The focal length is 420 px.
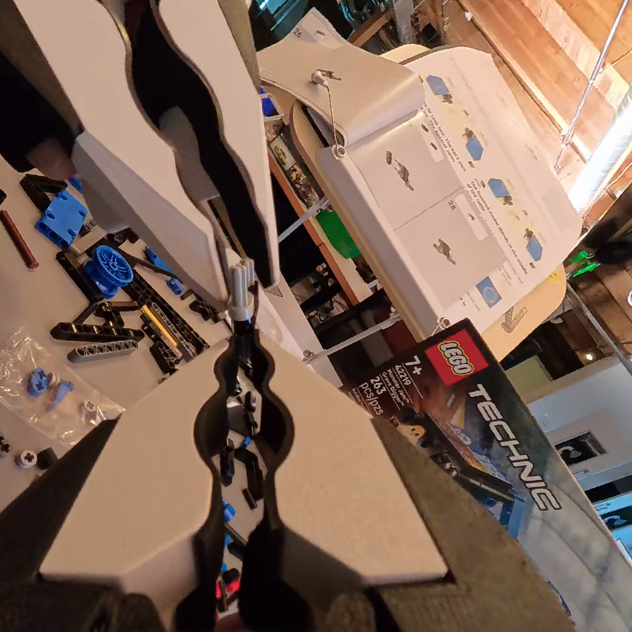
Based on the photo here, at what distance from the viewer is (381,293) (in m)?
1.596

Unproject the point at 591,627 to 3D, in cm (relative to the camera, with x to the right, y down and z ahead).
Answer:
(16.4, 19.2, 26.2)

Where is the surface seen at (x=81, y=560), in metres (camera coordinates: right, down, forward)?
(-0.036, 0.038, 0.055)

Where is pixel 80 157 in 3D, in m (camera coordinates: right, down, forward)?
(-0.069, -0.045, 0.119)

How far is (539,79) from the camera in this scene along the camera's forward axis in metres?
5.934

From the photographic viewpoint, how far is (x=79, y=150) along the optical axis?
11.7 centimetres

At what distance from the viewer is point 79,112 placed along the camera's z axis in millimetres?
115

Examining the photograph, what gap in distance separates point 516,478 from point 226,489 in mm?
193

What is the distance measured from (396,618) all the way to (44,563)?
53mm

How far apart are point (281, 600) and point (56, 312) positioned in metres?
0.212

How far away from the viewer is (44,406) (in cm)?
18.6

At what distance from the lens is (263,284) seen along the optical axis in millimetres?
156

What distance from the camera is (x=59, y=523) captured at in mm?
60

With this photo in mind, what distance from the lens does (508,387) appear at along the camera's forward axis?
298 millimetres

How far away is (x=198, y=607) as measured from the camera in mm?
188
